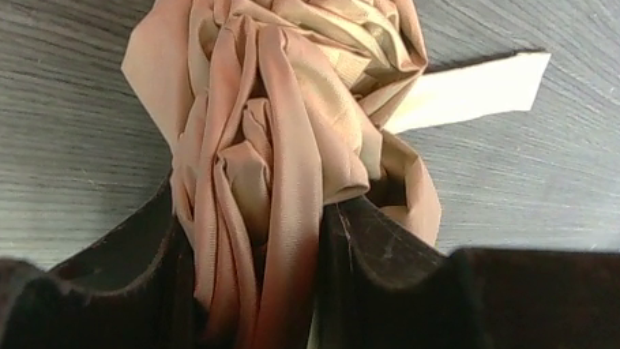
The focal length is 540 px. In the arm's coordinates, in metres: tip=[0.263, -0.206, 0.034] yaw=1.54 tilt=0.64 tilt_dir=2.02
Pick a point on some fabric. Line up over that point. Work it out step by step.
Fabric: at (270, 64)
Spot straight below the gripper: (223, 126)
Gap right in the image ≈ -0.016 m, after correcting for the viewing angle (in raw pixels, the point is right of the landing spot)
Gap up in the image ≈ 0.050 m
Image right, in the arm's axes = (cos(yaw), sin(yaw)) = (cos(1.54), sin(1.54)) = (0.031, 1.000)
Image up, in the arm's axes = (-sin(yaw), cos(yaw)) = (-1.000, 0.031)
Move = gap right * image right + gap up * image up = -0.016 * (0.031, 1.000) + 0.050 * (-1.000, 0.031) = (-0.050, -0.014) m
New position = tip + move = (0.263, -0.206) + (-0.050, -0.014) = (0.213, -0.220) m
Distance to move = sqrt((-0.050)^2 + (-0.014)^2) = 0.052 m
Lined up before moving (within 0.02 m)? 0.052 >= 0.02, so no
